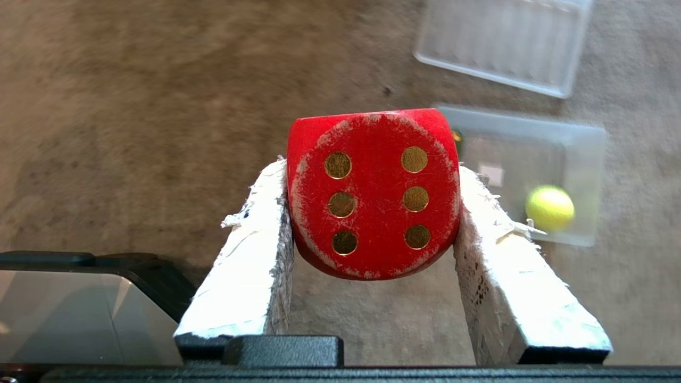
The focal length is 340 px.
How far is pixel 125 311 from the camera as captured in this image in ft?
1.150

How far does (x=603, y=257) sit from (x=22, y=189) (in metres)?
1.011

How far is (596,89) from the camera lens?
58.9 centimetres

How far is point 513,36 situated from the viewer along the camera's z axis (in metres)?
0.586

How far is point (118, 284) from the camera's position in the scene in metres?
0.345

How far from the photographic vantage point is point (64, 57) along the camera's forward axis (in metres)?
0.590

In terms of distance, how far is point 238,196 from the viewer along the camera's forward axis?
0.587 meters

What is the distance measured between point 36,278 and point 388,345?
0.488 meters

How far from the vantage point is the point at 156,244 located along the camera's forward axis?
587 millimetres

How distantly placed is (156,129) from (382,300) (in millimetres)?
487

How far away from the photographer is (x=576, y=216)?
535mm

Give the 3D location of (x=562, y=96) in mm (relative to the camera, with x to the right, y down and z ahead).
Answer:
(383, -170, 584)

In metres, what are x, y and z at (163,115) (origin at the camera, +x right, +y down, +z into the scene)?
(-0.306, -0.138, 0.588)

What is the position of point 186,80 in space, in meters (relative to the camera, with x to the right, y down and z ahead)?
(-0.266, -0.199, 0.589)

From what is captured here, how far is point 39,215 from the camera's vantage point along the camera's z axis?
23.12 inches

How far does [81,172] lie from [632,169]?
957mm

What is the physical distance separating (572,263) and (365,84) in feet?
1.545

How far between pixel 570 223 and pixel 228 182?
562mm
